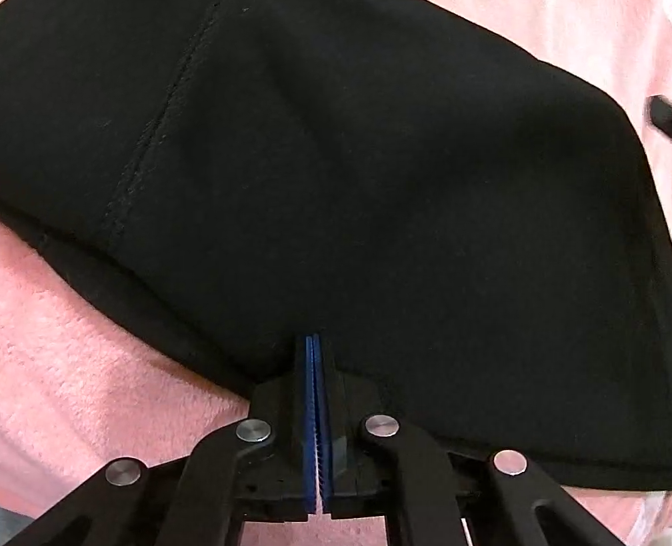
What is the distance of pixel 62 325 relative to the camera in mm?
104

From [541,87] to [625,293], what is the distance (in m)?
0.126

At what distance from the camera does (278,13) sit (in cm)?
13.2

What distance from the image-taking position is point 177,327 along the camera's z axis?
0.116 meters

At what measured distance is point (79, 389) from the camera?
106 millimetres

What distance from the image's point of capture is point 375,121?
0.141m

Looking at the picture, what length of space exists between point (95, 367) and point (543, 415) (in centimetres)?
17.7

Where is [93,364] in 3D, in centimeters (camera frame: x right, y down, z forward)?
(-7.3, 2.9, 10.8)

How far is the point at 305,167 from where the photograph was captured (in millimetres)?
131

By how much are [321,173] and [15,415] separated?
0.133 metres

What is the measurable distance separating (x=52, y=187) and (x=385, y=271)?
0.109m

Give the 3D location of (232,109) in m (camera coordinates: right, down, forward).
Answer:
(-0.033, -0.053, 0.123)

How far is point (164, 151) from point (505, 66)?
168 millimetres

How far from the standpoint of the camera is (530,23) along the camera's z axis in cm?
29.2

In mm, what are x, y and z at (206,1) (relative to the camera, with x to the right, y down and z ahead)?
(-45, -98, 120)

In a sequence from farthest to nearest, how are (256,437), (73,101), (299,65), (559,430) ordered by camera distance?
1. (559,430)
2. (299,65)
3. (73,101)
4. (256,437)

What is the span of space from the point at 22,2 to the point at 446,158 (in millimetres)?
179

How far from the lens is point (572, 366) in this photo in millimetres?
171

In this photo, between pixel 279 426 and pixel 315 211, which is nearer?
pixel 279 426

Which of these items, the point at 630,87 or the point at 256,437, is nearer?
the point at 256,437

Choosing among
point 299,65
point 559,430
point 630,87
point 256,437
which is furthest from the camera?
point 630,87

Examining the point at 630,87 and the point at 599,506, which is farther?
the point at 630,87

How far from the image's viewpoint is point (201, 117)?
118 mm
